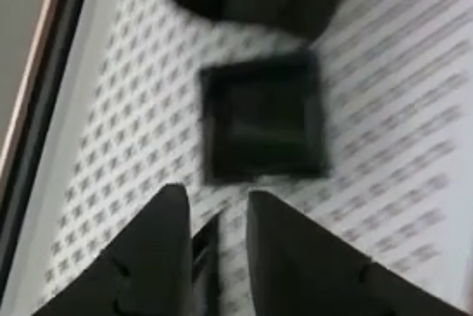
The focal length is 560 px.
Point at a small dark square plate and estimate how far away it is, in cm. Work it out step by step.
Position in the image: (263, 118)
Edges: (202, 121), (323, 113)
Apparent size = √((323 - 202)² + (121 - 113)²) = 121 px
Real size ≈ 6.0 cm
Depth = focal length · real size / apparent size = 560 · 6.0 / 121 = 27.8 cm
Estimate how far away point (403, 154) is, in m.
0.26
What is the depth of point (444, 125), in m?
0.25
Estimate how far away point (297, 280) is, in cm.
7.4
